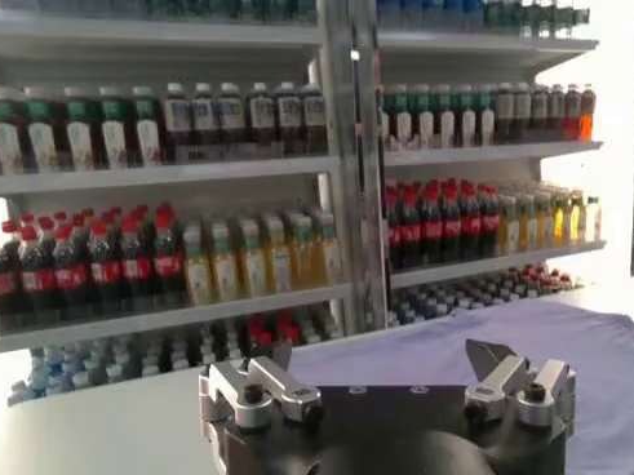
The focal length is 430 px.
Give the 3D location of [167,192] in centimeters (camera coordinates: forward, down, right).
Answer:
(137.8, -13.9, -46.4)

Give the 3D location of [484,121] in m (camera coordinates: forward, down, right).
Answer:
(1.307, -0.365, 0.531)

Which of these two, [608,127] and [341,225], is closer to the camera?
[341,225]

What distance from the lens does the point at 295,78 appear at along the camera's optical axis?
1.400 metres

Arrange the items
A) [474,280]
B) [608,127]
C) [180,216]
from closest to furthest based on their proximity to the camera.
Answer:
[180,216] → [474,280] → [608,127]

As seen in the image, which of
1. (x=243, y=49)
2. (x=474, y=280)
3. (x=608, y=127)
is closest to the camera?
(x=243, y=49)

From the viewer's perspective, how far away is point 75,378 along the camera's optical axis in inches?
41.91

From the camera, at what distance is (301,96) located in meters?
1.181

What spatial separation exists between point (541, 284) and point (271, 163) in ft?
3.364

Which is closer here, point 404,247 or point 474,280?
point 404,247

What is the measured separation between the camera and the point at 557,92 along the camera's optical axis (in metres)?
1.362

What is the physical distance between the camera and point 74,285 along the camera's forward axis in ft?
3.431

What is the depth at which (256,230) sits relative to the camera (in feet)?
3.782

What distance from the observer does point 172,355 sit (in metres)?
1.200

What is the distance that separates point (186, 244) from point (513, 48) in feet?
3.813

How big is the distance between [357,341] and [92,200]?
1031mm

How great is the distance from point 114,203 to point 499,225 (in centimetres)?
120.0

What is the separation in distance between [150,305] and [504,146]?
111.8 cm

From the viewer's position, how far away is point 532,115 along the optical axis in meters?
1.359

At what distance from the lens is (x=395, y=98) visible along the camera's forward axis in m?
1.241

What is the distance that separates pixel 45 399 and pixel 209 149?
2.343 ft

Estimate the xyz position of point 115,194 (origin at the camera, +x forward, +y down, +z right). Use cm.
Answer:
(134.0, -13.0, -60.4)

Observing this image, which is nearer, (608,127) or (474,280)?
(474,280)
